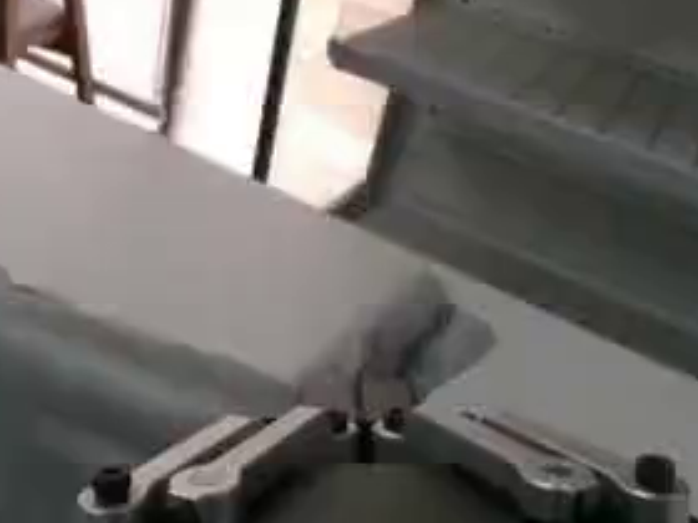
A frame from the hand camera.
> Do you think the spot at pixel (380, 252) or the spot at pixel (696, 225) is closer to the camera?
The spot at pixel (380, 252).
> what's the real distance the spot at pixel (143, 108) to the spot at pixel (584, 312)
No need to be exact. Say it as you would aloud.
One hundred twenty-seven centimetres.
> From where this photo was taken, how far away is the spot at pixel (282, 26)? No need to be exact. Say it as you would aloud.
Ninety-nine centimetres.
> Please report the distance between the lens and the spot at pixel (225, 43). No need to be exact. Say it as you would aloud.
One hundred eighty-nine centimetres.
